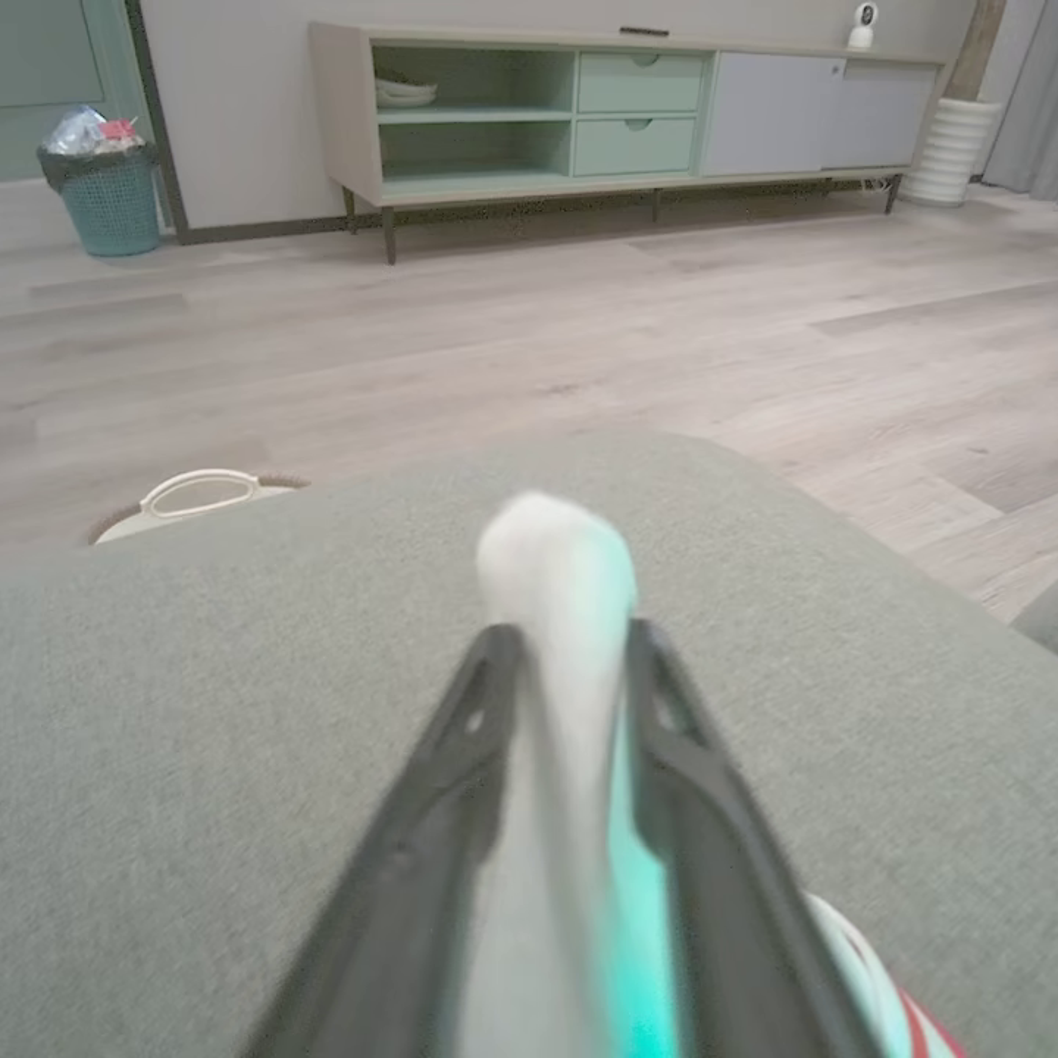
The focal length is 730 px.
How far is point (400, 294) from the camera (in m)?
1.700
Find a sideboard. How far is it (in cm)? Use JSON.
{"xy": [632, 110], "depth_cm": 195.2}
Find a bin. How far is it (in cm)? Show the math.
Position in the image: (103, 191)
Edge pixels: (64, 205), (155, 198)
Apparent size = sqrt((155 - 64)**2 + (205 - 198)**2) = 91 px
Actual size ~ 21.0 cm
Depth = focal length * actual size / apparent size = 730 * 21.0 / 91 = 168.5 cm
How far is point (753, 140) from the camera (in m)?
2.171
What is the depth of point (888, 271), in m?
2.061
